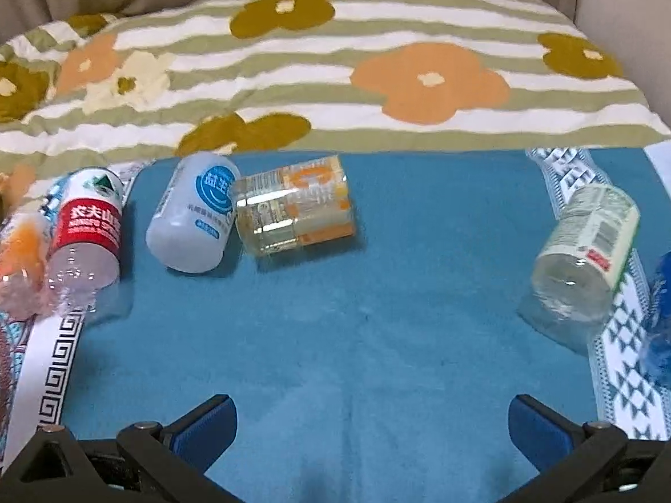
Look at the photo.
Suppose the yellow-orange cup near (297,207) and the green-labelled cup near (586,253) trade spots. Would the yellow-orange cup near (297,207) then be the one farther left in the image?
No.
Using column numbers that increase to the right, is the column of the yellow-orange cup near (297,207) the smaller number compared with the green-labelled cup near (586,253)?
Yes.
If someone pokes the left side of the pale blue cup near (197,213) from the camera's perspective, does it slide farther or closer with respect to the orange cup near (17,267)?
Farther.
Reading the photo left to right like a line of English text, do you come to the orange cup near (17,267) before or after the photo's centre?
Before.
